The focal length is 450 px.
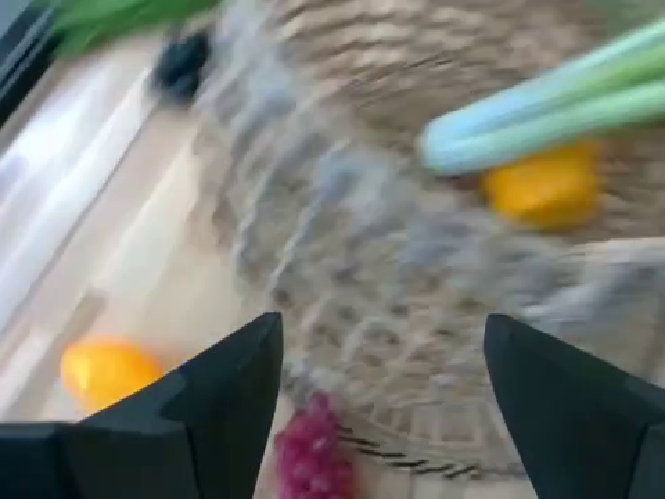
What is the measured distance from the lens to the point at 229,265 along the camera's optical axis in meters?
0.413

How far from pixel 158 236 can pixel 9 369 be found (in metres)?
0.181

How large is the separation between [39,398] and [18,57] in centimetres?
36.0

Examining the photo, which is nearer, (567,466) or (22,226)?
(567,466)

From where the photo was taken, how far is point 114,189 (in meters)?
0.446

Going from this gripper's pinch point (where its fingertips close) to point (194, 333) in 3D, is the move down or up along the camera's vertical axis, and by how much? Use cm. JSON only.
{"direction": "down", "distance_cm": 5.4}

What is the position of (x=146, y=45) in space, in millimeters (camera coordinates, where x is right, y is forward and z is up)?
(-197, 479, 216)

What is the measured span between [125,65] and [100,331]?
0.905 feet

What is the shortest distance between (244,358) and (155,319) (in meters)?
0.366

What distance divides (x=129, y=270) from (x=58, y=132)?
0.172m

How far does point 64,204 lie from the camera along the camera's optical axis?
17.64 inches

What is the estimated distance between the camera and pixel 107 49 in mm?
483

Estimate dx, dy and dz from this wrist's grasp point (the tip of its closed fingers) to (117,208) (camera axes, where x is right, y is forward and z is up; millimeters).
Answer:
(-222, 332, 60)

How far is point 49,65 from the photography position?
48.5 cm

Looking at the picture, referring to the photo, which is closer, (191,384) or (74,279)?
(191,384)

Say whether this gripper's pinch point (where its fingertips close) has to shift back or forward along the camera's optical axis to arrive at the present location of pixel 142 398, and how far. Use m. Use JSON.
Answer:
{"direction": "back", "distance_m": 0.044}

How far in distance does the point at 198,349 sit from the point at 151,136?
0.719 ft

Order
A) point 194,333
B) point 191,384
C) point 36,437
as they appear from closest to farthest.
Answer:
point 36,437
point 191,384
point 194,333

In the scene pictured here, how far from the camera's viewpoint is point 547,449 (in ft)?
0.257

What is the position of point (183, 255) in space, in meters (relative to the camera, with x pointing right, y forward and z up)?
(-0.139, 0.422, -0.006)

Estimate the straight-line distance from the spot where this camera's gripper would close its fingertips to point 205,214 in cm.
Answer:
35.1

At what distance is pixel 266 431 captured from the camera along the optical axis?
0.093 m

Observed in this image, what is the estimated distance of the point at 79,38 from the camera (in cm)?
48.4

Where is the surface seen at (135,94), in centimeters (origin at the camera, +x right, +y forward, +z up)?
(-20.3, 46.7, 15.9)

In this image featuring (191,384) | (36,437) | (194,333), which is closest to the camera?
(36,437)

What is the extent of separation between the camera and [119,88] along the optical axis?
1.545ft

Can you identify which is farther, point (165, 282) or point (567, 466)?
point (165, 282)
